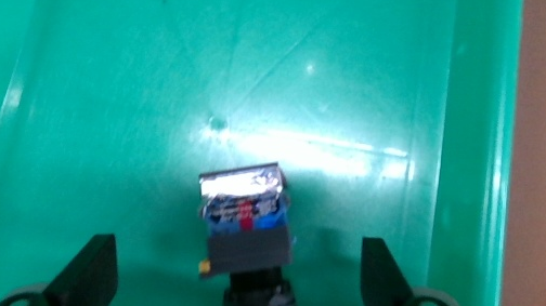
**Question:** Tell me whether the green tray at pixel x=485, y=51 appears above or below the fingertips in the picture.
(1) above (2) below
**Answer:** 1

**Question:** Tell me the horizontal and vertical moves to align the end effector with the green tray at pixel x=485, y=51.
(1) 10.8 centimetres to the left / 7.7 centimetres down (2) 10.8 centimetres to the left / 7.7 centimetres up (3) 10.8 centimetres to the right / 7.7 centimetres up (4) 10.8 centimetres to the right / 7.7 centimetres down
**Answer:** 3

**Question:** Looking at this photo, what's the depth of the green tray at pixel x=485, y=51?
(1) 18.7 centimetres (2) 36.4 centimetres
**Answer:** 1

